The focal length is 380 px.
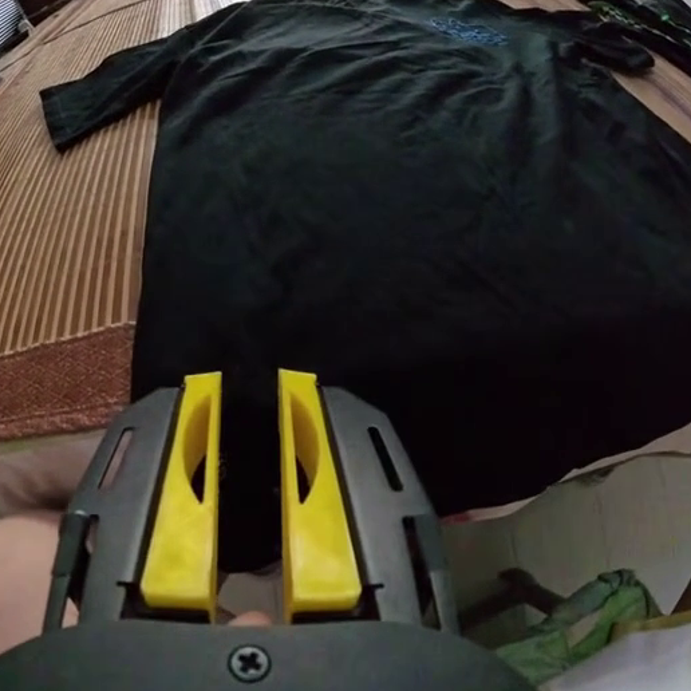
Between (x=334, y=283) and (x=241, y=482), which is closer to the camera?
(x=241, y=482)

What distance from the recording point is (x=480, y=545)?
0.71 metres

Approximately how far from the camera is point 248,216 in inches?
9.91

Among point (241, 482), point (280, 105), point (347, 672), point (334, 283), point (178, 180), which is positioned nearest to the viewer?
point (347, 672)

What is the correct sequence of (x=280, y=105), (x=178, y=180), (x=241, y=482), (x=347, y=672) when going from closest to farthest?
(x=347, y=672) < (x=241, y=482) < (x=178, y=180) < (x=280, y=105)

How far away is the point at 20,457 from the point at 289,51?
1.638 feet

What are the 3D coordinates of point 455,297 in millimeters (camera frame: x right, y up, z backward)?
(66, 28, -224)

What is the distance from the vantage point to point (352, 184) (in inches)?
10.57

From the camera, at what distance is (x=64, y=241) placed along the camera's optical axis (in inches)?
9.82

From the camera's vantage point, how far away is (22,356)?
197 millimetres

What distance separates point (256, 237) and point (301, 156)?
96 millimetres

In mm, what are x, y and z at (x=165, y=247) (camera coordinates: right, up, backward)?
(-120, 71, -235)

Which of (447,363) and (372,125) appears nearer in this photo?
(447,363)

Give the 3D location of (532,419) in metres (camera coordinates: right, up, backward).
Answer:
(0.117, -0.042, -0.221)

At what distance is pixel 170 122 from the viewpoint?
31.6 cm

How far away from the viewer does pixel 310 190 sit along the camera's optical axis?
265mm

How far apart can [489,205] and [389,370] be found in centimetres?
14.9

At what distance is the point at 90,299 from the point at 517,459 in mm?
306

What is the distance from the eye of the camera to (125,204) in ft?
0.88

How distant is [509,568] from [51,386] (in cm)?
85.2

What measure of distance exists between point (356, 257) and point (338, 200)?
5.5cm

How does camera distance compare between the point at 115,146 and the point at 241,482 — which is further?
the point at 115,146

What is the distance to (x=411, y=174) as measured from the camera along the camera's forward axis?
0.27 m
